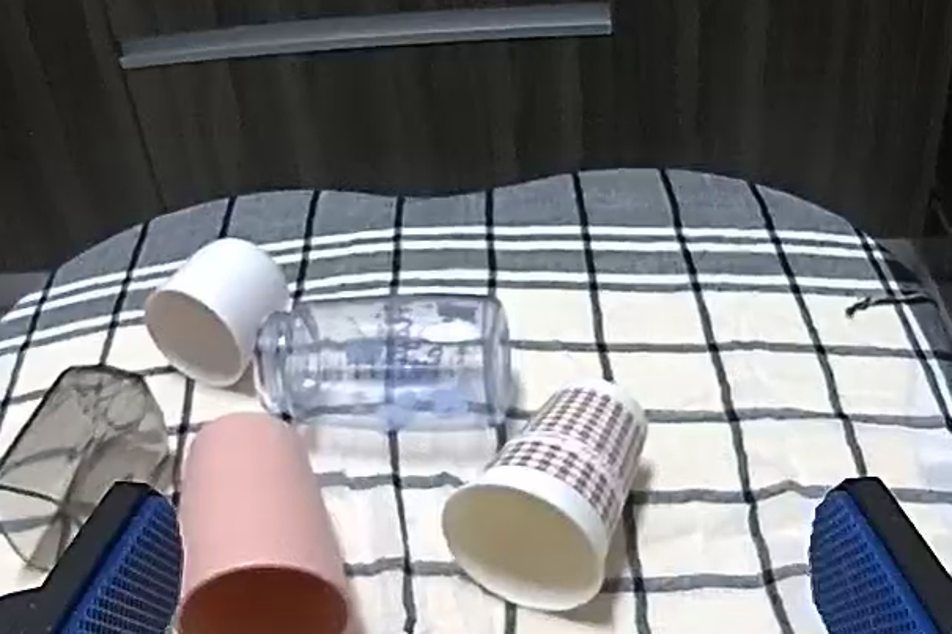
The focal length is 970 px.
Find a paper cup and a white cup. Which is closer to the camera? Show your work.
Paper cup: at (545, 518), depth: about 37.8 cm
White cup: at (217, 309), depth: about 50.3 cm
Compare the depths: 37.8 < 50.3
Closer to the camera: paper cup
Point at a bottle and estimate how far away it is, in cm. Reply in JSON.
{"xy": [387, 361], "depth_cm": 46.6}
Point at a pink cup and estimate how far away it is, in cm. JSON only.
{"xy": [254, 541], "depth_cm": 35.9}
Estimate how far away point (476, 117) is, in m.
1.144
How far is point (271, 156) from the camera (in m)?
1.189
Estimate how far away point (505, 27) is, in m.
1.076
